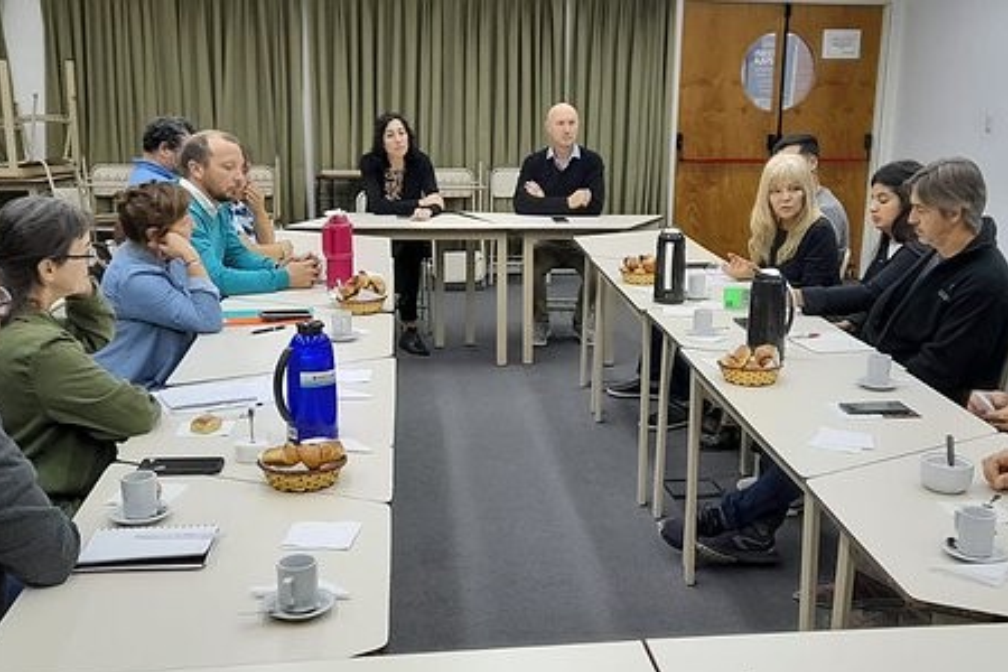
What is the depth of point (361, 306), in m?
3.71
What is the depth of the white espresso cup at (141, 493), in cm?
196.4
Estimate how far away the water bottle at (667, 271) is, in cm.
409.8
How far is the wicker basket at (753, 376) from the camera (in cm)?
297.1
